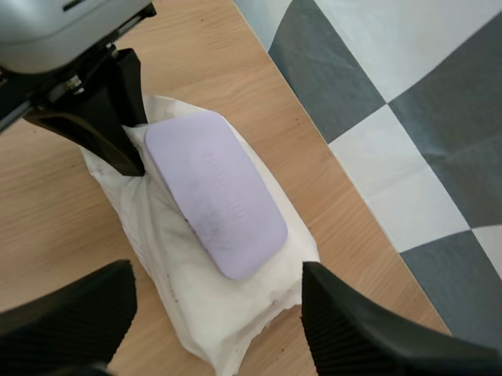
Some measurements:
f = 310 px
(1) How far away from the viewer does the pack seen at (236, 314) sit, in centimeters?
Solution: 19.3 cm.
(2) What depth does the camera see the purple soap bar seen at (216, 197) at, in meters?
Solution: 0.202 m.
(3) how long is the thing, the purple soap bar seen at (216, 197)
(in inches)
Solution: 4.6 in.
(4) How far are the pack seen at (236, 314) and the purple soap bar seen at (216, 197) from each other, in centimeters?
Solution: 7.7 cm.
